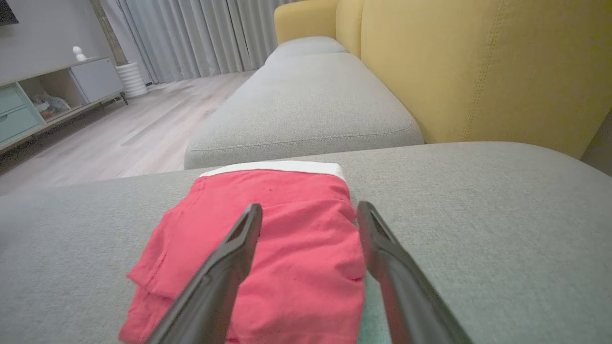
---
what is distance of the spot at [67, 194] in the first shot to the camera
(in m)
About 0.352 m

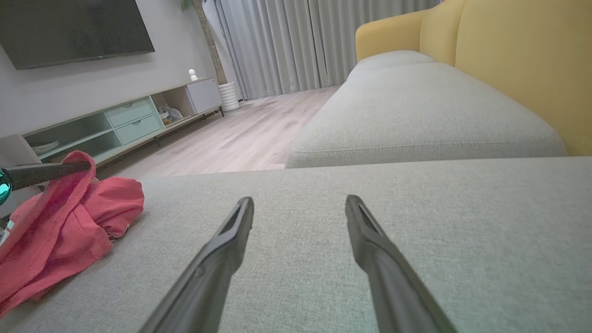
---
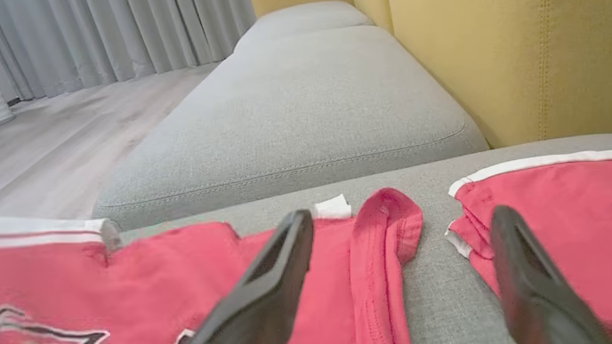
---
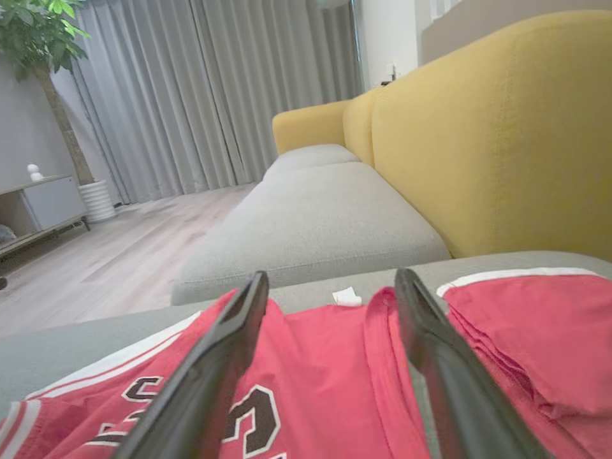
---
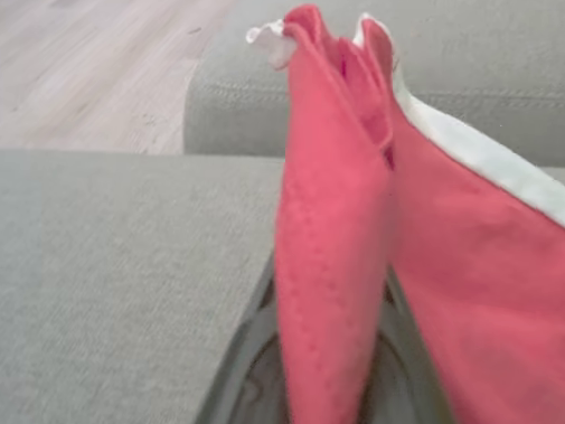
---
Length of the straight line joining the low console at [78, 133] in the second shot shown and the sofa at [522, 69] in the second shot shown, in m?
About 2.584 m

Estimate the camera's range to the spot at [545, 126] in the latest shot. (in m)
About 0.382 m

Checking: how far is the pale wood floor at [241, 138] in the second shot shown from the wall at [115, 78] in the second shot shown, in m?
About 1.355 m

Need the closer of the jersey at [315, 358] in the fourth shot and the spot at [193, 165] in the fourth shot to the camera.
The jersey at [315, 358] in the fourth shot

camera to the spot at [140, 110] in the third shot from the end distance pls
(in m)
About 2.624 m

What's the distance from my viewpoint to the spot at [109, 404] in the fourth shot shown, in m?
About 0.219 m

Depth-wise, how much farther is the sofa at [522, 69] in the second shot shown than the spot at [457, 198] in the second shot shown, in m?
About 0.353 m

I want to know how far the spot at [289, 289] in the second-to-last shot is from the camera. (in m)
About 0.409 m

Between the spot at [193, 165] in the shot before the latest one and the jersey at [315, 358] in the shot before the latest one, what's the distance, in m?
About 3.697 m

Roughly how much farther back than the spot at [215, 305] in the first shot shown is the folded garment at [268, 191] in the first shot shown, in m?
About 0.150 m

